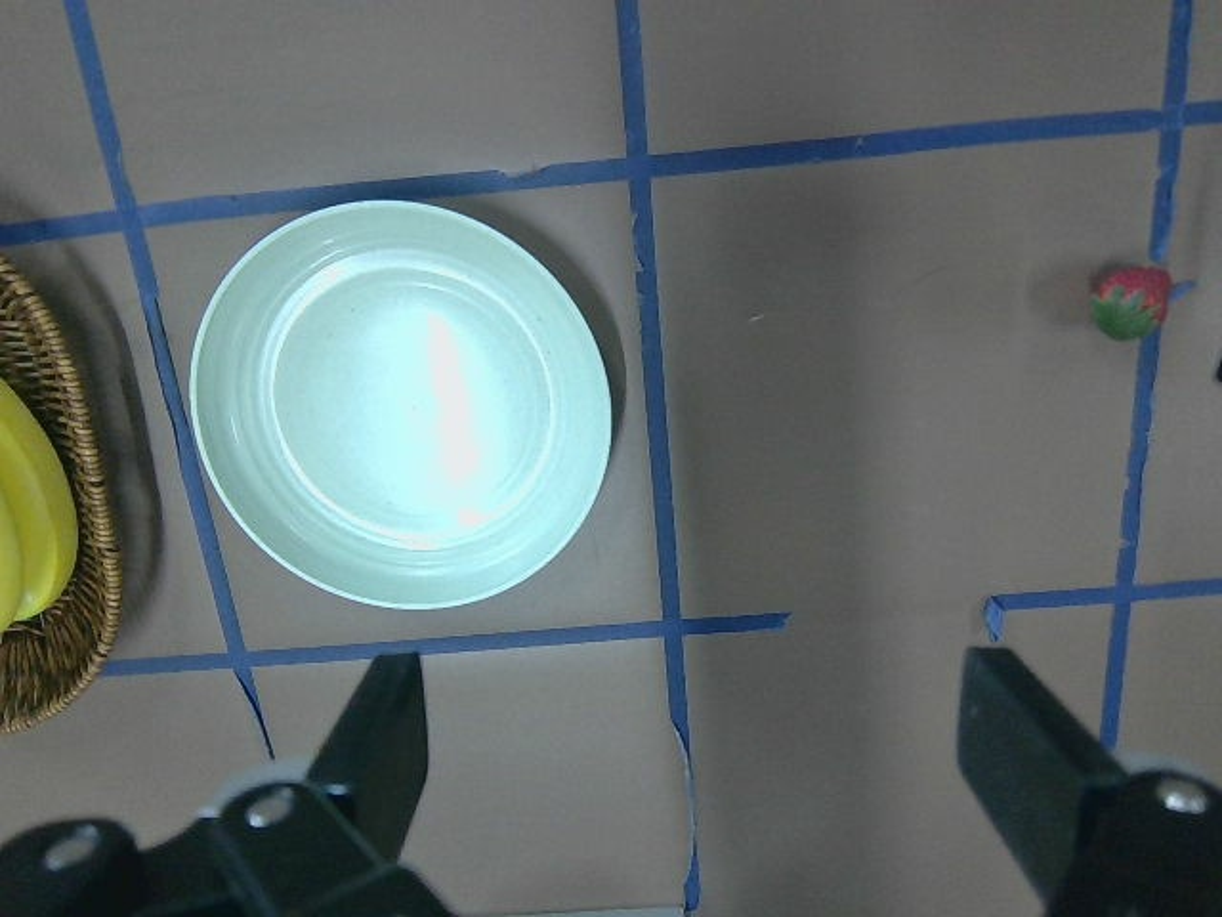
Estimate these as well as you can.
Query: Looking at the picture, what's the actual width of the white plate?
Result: 19.9 centimetres
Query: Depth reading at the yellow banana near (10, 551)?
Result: 39.8 centimetres
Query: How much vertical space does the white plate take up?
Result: 2.0 centimetres
